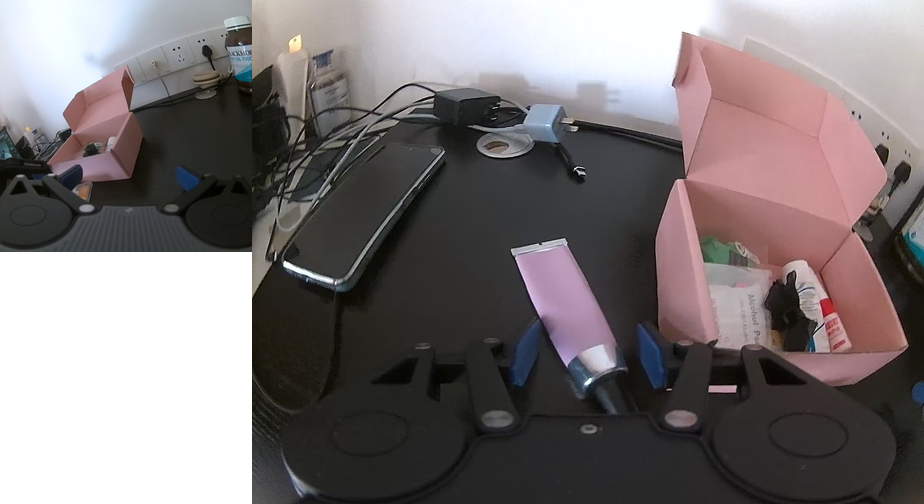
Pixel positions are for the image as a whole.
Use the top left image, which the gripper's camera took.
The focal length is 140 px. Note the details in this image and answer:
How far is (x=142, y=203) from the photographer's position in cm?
15.3

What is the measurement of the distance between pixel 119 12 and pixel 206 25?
26.9 centimetres

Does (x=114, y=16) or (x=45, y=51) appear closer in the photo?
(x=114, y=16)

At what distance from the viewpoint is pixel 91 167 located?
0.207 metres

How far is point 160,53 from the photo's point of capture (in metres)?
0.386

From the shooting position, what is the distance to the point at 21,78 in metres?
0.588

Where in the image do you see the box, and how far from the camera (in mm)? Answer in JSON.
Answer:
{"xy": [106, 165], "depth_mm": 195}

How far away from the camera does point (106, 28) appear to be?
0.392 m

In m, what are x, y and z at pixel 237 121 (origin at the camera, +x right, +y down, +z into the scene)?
(0.183, -0.009, 0.183)

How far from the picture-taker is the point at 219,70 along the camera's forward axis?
349mm

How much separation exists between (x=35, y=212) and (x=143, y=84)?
451 millimetres

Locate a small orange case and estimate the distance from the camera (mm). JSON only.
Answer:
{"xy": [83, 191], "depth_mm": 216}

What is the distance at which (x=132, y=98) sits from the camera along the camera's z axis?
1.599ft

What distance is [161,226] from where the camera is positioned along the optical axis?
4.4 centimetres

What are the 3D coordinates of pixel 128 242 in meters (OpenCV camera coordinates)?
(0.001, 0.039, 0.037)

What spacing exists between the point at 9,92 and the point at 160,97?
0.886 m

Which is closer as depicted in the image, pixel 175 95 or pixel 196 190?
pixel 196 190

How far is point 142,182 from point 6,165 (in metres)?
0.226

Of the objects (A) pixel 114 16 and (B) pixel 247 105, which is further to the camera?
(A) pixel 114 16
